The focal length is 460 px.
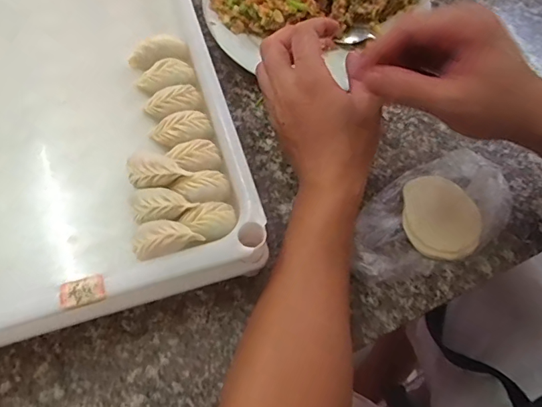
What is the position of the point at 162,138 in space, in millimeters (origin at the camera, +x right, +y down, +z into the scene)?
(-88, -53, 373)

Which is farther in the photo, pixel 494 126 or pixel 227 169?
pixel 227 169

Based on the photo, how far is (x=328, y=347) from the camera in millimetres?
316

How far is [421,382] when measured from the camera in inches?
26.29

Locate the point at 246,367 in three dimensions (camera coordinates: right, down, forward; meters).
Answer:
(-0.016, 0.111, 0.308)

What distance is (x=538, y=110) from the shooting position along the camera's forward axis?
0.308m

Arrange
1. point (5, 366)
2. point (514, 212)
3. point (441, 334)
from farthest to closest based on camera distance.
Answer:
1. point (441, 334)
2. point (514, 212)
3. point (5, 366)

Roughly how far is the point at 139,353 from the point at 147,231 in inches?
4.45

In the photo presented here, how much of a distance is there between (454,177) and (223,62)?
0.881 ft

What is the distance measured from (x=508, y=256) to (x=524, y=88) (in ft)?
0.586

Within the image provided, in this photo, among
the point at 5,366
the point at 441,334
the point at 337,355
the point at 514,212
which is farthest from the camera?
the point at 441,334

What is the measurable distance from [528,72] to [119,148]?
0.314m

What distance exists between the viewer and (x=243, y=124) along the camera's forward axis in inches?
18.32

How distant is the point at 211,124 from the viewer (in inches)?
14.83

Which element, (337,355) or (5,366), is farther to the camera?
(5,366)

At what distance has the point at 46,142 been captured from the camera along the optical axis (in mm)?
386

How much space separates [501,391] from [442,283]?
0.244m

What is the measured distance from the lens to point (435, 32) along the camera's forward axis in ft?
0.983

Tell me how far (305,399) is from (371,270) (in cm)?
12.6

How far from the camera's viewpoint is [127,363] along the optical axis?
36.5 cm

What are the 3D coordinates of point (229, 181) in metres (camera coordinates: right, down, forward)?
(-0.032, -0.017, 0.357)

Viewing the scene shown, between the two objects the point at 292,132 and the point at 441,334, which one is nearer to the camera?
the point at 292,132

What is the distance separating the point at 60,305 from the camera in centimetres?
30.1
